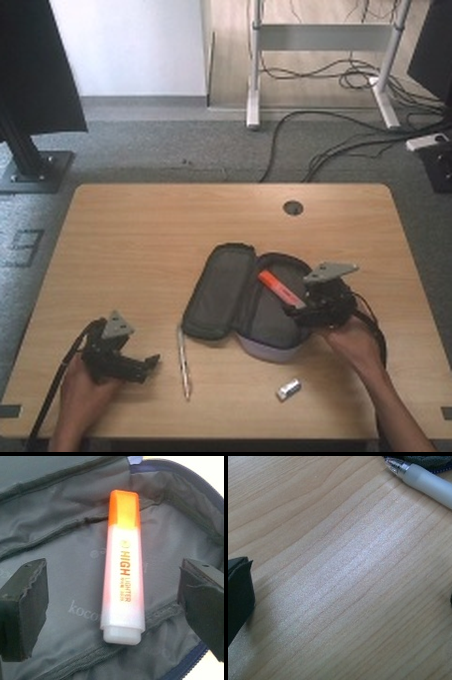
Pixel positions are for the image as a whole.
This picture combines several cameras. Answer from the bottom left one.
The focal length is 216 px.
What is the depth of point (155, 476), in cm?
18.3
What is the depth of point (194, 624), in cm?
8.6
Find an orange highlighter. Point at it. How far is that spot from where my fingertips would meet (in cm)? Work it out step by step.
Where the fingertips would meet: pixel (111, 573), depth ≈ 11.2 cm
Orange highlighter: pixel (124, 576), depth ≈ 13.7 cm
Forward = object depth - fingertip depth = 13.7 - 11.2 = 2.5 cm
Right of the fingertips ≈ 1.0 cm
Down from the fingertips ≈ 0.3 cm
Total distance = √(forward² + right² + down²) = √(2.5² + 1.0² + 0.3²) = 2.7 cm
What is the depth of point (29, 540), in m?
0.171
